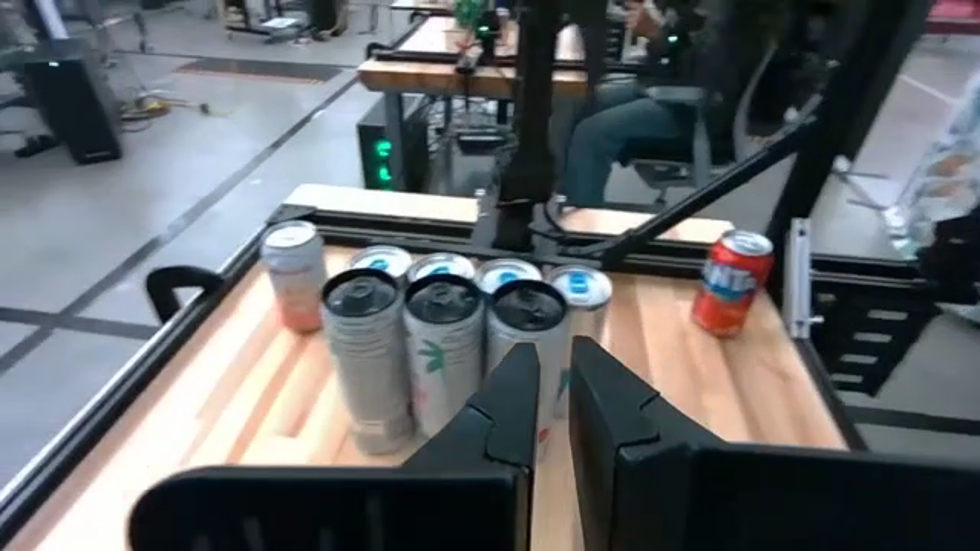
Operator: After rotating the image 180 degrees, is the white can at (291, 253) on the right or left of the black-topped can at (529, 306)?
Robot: right
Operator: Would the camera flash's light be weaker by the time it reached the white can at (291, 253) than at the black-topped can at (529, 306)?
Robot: yes
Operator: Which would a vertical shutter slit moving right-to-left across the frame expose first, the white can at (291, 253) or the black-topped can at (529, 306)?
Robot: the black-topped can
